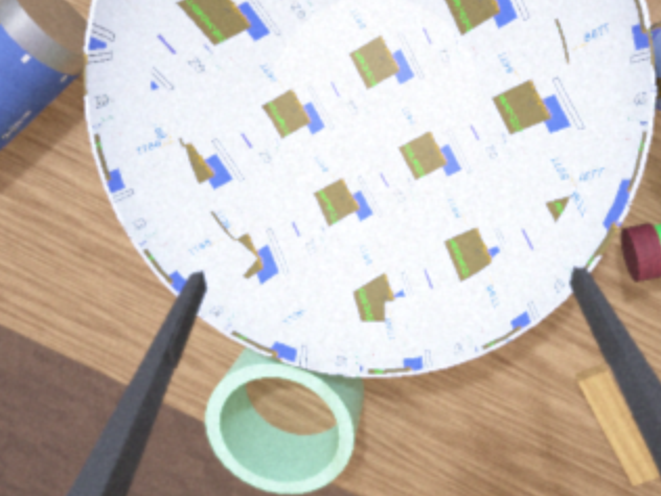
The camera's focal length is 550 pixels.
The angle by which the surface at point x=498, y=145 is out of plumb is 55 deg.
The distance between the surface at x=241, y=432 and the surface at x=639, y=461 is 0.261 metres.
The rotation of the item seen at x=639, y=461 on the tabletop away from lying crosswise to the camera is 59 deg.
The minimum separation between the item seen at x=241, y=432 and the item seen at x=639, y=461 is 0.139 metres.
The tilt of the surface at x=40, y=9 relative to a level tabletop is 90 deg.
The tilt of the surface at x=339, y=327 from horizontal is 54 deg.
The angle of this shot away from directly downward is 21 deg.
